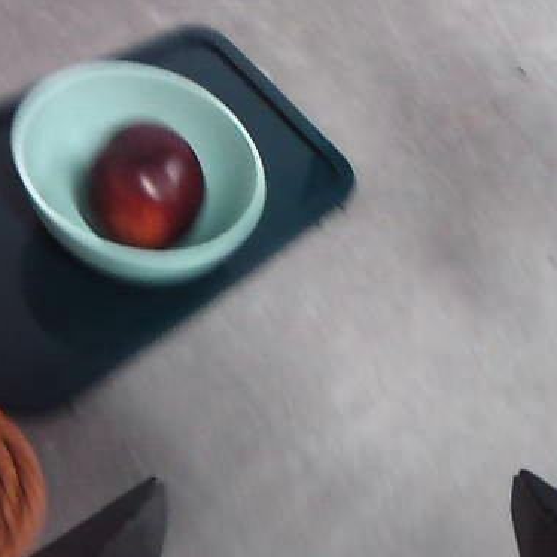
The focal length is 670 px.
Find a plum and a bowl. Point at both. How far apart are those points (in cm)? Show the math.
Plum: at (148, 182), depth ~ 34.6 cm
Bowl: at (228, 139), depth ~ 38.6 cm
Offset in the image plane ~ 4.8 cm
Depth offset = 38.6 - 34.6 = 4.0 cm
Straight-line distance = sqrt(offset in the image plane**2 + depth offset**2) = sqrt(4.8**2 + 4.0**2) = 6.2 cm
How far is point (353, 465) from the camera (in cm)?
37.6
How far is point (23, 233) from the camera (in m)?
0.37
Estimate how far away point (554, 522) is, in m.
0.10
